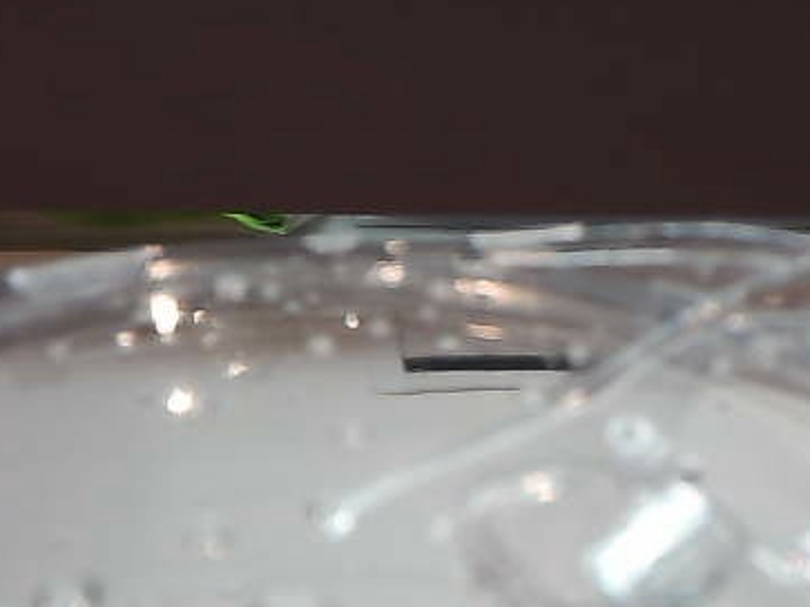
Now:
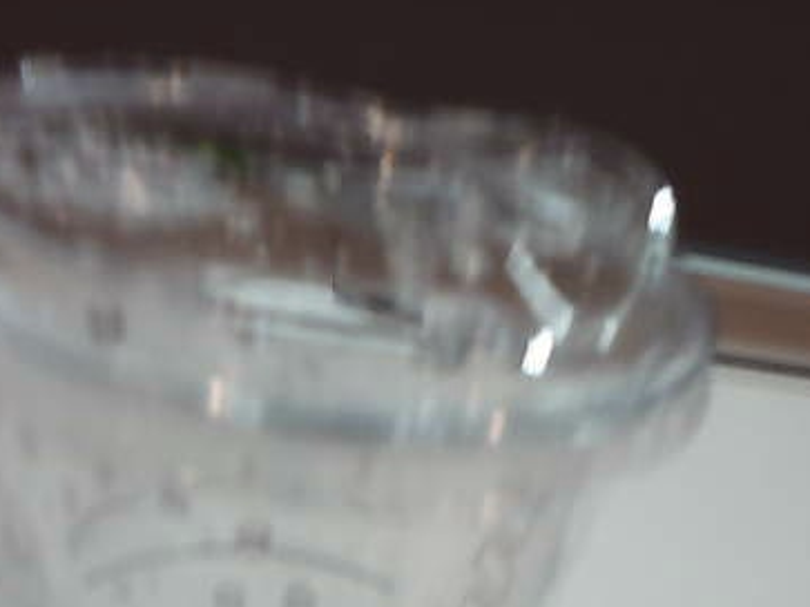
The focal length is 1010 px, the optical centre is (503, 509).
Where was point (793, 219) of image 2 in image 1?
out of view
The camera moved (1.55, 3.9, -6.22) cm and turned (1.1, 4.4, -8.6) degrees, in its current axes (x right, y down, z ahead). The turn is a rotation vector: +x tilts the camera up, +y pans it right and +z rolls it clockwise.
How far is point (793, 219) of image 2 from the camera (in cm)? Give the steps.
In image 1: out of view, so can't triangulate
Depth by eye ≈ 60.1 cm
